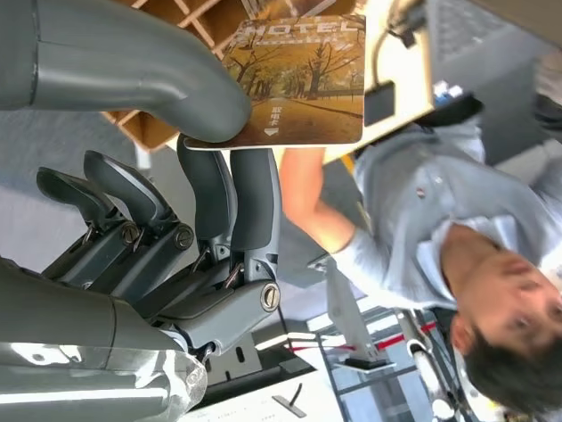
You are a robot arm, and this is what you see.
**Question:** Are the camera and the spot at pixel (371,52) separated by more than 8 in? Return JSON.
**Answer:** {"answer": true}

**Question:** The spot at pixel (455,199) closer than 10 in to the lens? Return JSON.
**Answer:** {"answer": false}

**Question:** distance camera the spot at pixel (444,165)
(in inches) Return JSON.
**Answer:** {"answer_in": 27.3}

**Question:** how far away is the spot at pixel (417,270) from the camera in this shot
(in inches) Return JSON.
**Answer:** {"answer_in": 26.5}

**Question:** How far do you reckon the spot at pixel (371,52) is from the spot at pixel (417,270)? (in inches) Return JSON.
**Answer:** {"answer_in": 14.9}

**Question:** Quick check: how far is the spot at pixel (455,199) from the spot at pixel (444,165)? (in inches) Return JSON.
**Answer:** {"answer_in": 2.5}

